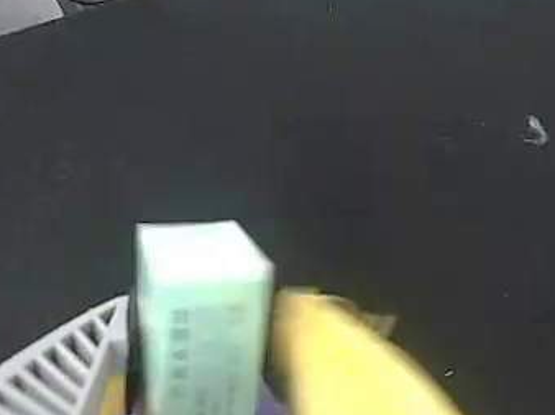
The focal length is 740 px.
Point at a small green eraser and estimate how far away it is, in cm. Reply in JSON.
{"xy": [204, 278], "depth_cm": 11.5}
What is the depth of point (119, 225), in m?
0.370
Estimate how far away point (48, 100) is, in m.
0.406
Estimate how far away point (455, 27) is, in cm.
44.5
